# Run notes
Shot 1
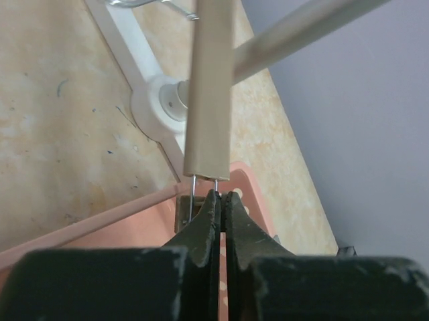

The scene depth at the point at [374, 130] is 54.5 centimetres.
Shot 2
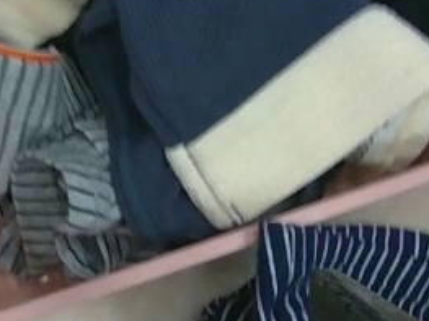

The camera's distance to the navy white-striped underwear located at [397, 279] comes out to 27.0 centimetres.
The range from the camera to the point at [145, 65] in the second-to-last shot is 26.2 centimetres.
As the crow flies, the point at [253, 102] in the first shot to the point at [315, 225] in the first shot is 24.5 centimetres.
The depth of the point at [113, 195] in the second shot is 23.6 centimetres.
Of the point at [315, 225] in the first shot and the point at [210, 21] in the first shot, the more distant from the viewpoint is the point at [315, 225] in the first shot.
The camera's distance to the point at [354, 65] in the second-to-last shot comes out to 53.7 centimetres.
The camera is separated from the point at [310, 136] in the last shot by 24.1 centimetres.
